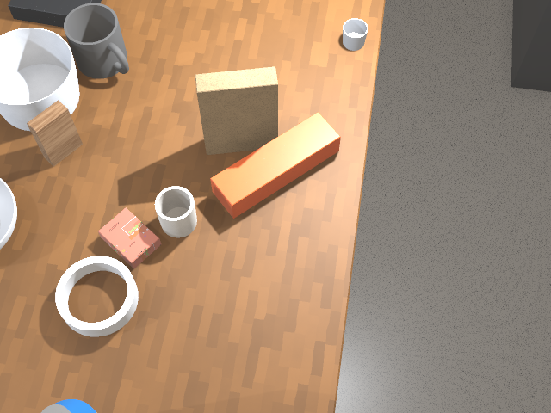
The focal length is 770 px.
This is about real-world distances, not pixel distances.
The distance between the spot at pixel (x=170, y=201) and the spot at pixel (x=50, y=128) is 175 mm.
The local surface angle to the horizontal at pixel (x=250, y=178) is 0°.
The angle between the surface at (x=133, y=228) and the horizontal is 0°.
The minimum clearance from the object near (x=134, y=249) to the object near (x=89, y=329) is 8 mm.
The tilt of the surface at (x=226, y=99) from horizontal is 90°.
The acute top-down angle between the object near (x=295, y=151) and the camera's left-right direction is 36°.
